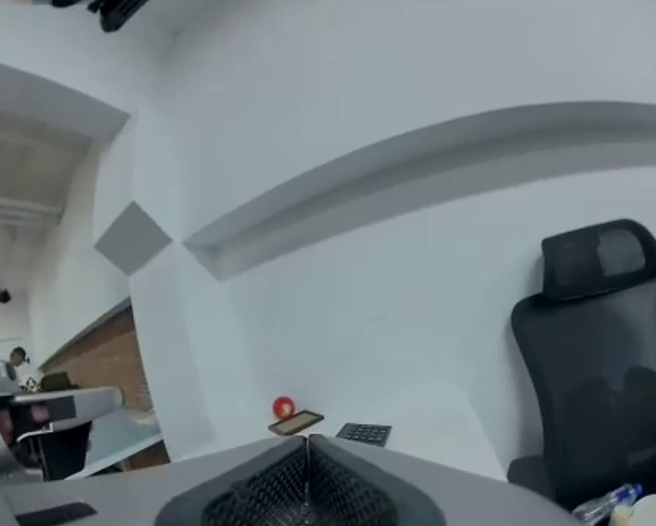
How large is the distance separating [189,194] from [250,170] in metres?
0.290

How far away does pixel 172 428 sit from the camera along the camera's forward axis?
745 millimetres

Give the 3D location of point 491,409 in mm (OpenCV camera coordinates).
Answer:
(518, 418, 580)

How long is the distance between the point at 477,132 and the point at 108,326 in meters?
2.256

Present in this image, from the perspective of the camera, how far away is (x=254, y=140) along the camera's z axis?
2.549ft

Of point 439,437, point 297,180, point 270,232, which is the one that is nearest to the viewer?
point 439,437

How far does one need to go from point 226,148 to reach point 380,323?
0.809 meters

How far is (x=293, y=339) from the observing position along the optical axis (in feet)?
2.687

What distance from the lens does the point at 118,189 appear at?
2.556 feet

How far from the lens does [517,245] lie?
64.2cm

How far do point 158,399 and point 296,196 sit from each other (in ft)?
3.376

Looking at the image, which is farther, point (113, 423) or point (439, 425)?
point (113, 423)

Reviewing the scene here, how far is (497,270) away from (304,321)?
2.100 ft

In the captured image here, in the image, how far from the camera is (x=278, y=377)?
0.816 meters

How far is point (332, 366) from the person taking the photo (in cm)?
75.9

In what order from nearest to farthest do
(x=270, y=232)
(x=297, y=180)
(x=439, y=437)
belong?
(x=439, y=437)
(x=297, y=180)
(x=270, y=232)

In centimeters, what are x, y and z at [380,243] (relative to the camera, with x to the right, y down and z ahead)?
(16.6, -6.2, 77.4)

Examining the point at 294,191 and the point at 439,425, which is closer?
the point at 439,425

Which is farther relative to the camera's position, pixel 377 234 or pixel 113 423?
pixel 113 423

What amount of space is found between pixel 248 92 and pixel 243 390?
1.174 m

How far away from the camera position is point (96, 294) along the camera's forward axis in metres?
1.196

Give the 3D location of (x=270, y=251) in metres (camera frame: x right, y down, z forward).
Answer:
(-0.214, -0.045, 0.898)

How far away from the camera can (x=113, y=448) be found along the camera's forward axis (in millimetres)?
698
